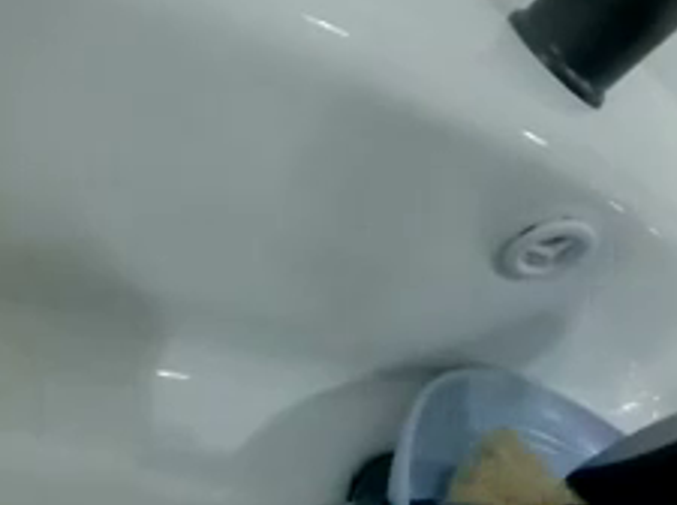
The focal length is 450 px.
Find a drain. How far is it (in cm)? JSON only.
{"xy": [543, 250], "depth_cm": 13.9}
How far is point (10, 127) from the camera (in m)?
0.072
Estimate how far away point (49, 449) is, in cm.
10.8
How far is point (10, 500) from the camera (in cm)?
9.7
